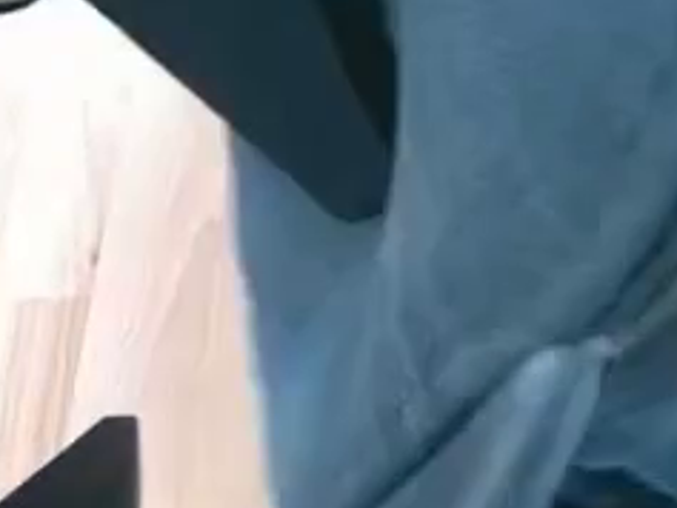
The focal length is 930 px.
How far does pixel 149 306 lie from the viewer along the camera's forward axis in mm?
318

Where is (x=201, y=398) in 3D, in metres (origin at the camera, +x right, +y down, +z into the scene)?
(-0.045, 0.047, 0.295)

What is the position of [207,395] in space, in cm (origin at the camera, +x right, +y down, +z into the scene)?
(-4.3, 4.6, 29.5)

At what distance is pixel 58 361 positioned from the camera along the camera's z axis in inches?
12.55

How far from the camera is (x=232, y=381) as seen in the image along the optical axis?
11.58 inches

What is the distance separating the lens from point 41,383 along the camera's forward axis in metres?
0.32

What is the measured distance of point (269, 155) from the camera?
4.16 inches

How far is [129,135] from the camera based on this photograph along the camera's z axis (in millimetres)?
356

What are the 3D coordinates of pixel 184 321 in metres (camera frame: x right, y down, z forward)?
(-0.053, 0.023, 0.310)

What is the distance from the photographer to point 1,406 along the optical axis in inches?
12.55

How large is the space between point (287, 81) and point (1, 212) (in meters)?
0.29

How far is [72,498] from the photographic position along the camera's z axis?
0.08 metres

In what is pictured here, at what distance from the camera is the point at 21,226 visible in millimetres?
354
